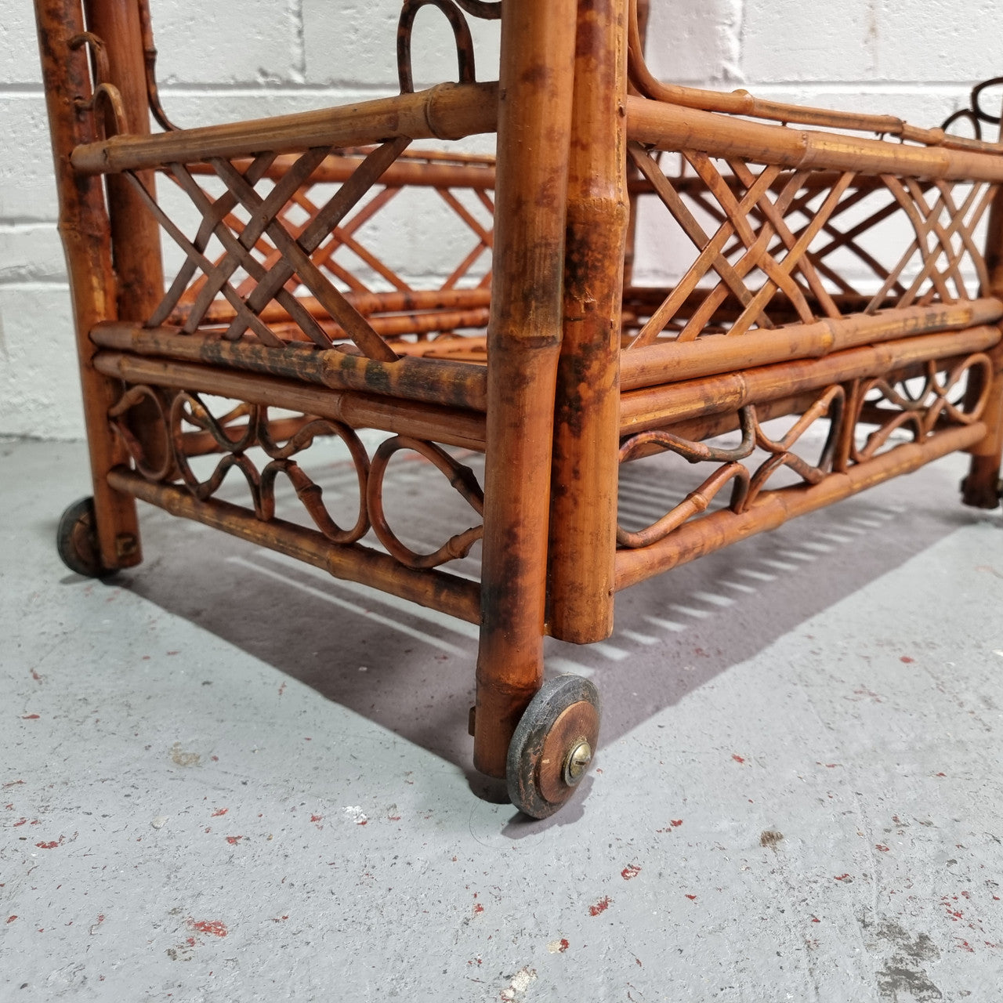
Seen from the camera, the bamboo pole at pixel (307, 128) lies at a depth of 82.0cm.
